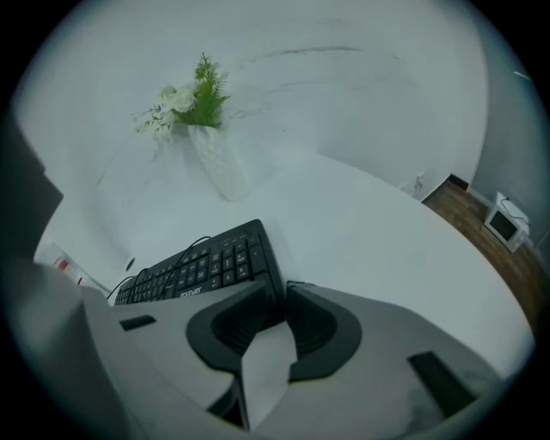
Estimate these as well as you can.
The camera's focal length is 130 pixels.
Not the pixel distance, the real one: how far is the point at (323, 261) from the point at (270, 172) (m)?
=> 0.328 m.
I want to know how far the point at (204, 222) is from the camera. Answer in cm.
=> 31.6 cm.
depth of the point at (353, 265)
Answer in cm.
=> 11.9 cm.
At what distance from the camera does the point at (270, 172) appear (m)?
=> 0.393 m.
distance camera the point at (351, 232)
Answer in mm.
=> 149 mm.
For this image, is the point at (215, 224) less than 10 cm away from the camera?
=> No.
